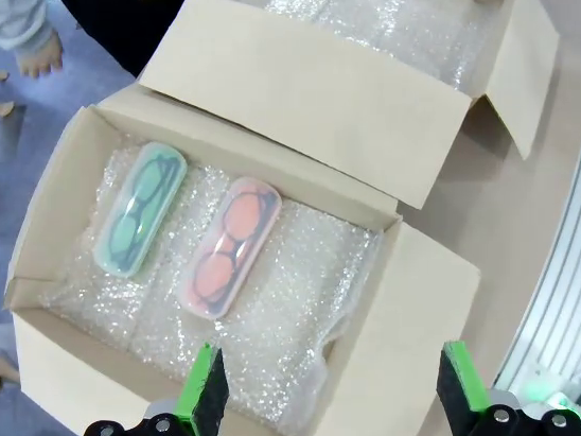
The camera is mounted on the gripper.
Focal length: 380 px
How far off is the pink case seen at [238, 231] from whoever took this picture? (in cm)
It's 43.0 centimeters away.
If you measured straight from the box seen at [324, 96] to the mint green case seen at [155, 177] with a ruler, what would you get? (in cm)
Around 22.3 centimeters.
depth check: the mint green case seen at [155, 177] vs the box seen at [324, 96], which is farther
The mint green case is deeper.
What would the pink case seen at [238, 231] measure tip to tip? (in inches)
close to 6.7 inches
